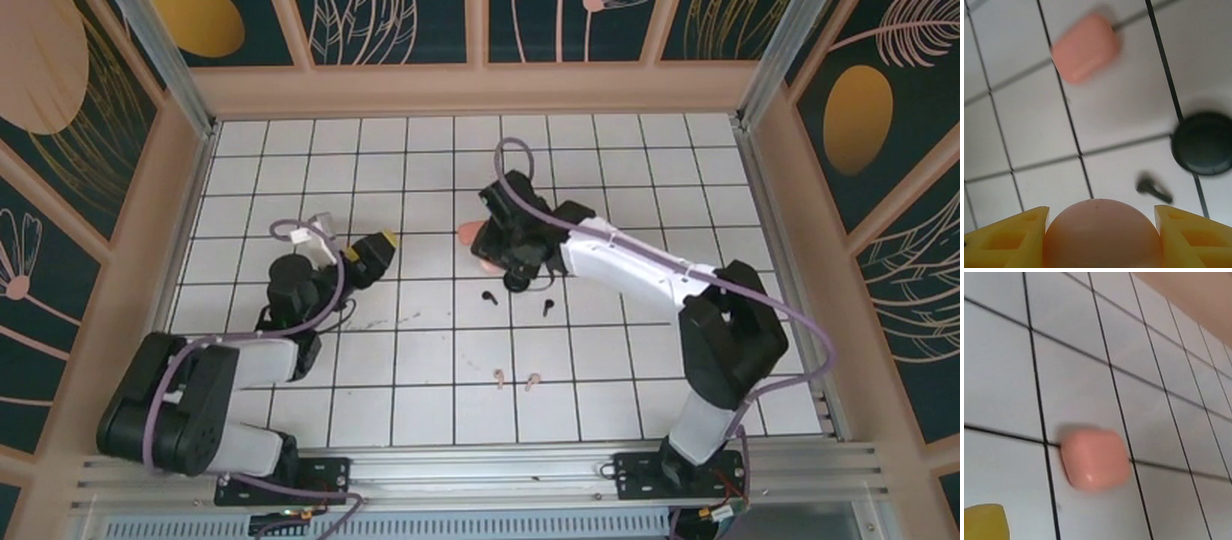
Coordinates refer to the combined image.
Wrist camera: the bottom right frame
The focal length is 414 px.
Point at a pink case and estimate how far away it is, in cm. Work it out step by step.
Pixel: (1093, 457)
Endpoints: (1087, 428), (1104, 489)
Size in the image = √((1104 − 1087)² + (489 − 428)²) = 63 px
Actual size ≈ 4.4 cm
Depth = focal length × actual size ÷ size in the image = 414 × 4.4 ÷ 63 = 28.9 cm
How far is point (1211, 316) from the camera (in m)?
0.774
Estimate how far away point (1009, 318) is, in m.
0.318
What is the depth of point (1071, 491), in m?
0.281
